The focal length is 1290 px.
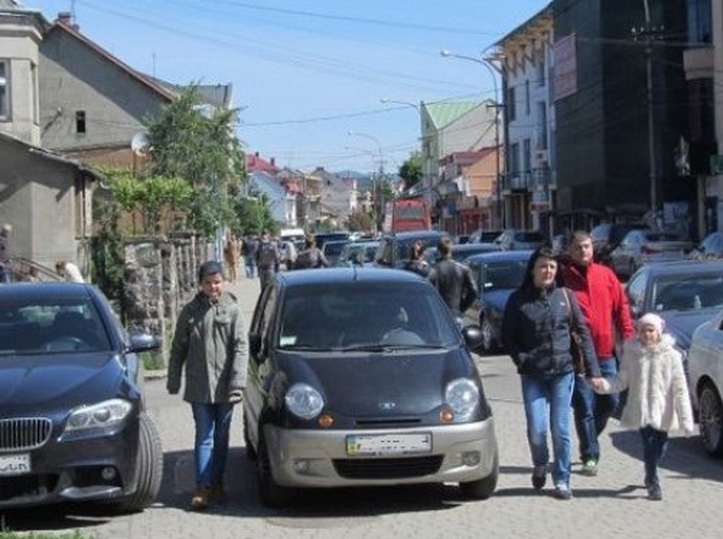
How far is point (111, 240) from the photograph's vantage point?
26.0 m

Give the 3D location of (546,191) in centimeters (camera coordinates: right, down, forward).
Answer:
(1005, -424, 7061)

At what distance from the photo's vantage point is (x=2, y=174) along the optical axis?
32.8 metres

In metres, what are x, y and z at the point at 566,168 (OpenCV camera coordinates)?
(10.20, -5.03, 64.62)

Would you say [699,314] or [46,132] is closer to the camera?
[699,314]

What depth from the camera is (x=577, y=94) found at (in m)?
62.2

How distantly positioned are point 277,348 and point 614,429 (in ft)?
14.1

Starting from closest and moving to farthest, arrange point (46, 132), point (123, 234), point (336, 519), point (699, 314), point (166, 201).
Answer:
point (336, 519) → point (699, 314) → point (123, 234) → point (166, 201) → point (46, 132)

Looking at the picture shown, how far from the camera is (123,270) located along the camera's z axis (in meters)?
19.6

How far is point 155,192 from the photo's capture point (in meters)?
36.0

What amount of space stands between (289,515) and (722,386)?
12.9 feet

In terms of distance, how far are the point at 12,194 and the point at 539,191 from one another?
43.5m

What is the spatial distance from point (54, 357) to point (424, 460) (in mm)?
2760

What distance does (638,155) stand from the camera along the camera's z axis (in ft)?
187

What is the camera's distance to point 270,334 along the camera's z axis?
9.62m

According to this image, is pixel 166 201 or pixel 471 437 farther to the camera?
pixel 166 201

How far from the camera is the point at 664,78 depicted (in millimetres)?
54689

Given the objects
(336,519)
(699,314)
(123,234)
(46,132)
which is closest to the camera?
(336,519)

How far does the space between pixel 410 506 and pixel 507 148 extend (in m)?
69.0

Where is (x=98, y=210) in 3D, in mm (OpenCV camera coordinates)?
(-7697, -1734, 37659)

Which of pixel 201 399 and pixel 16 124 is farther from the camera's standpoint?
pixel 16 124

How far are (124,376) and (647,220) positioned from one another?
43.4m

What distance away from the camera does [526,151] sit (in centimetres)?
7887
